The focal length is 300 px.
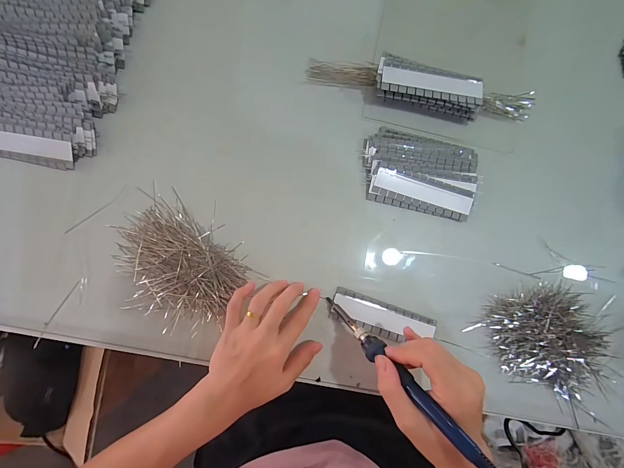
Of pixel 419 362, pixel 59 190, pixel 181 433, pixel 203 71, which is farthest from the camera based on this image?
pixel 203 71

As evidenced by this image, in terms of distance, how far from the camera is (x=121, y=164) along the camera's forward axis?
0.362 m

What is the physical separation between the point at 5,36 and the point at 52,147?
14.1 cm

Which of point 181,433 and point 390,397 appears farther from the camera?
point 181,433

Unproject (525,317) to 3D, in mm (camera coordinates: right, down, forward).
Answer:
(258, 101, 360)

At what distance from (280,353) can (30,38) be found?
46.4cm

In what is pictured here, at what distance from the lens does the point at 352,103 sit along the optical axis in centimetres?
39.5

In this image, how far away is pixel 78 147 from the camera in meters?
0.353

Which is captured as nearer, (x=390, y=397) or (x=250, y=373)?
(x=390, y=397)

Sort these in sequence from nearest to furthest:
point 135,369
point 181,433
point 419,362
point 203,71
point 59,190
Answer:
point 419,362
point 181,433
point 59,190
point 203,71
point 135,369

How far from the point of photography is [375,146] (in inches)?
14.74

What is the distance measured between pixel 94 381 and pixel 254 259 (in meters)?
0.459

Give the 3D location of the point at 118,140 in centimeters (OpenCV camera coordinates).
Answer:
(-24.0, -11.6, 36.8)

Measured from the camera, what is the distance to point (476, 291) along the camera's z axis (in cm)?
37.6

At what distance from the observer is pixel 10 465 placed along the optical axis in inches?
53.08

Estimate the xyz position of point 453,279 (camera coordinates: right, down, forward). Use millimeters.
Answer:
(177, 57, 372)

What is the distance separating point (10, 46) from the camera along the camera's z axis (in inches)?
13.50

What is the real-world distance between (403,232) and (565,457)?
800mm

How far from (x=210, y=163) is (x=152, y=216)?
0.096 meters

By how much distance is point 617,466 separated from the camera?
27.58 inches

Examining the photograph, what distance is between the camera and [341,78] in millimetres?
384

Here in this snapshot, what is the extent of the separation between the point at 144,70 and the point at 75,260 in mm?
250

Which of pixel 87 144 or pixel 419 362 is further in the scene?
pixel 87 144
